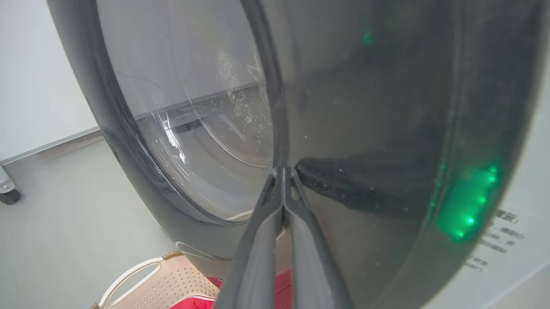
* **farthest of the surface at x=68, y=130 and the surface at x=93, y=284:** The surface at x=68, y=130
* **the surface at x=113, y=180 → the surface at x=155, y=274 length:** 627 mm
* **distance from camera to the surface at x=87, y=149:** 958 mm
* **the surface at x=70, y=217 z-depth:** 648 mm
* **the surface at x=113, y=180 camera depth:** 812 mm
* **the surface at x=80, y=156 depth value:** 911 mm
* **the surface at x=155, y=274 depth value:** 368 mm
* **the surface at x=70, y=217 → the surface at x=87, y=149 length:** 455 mm
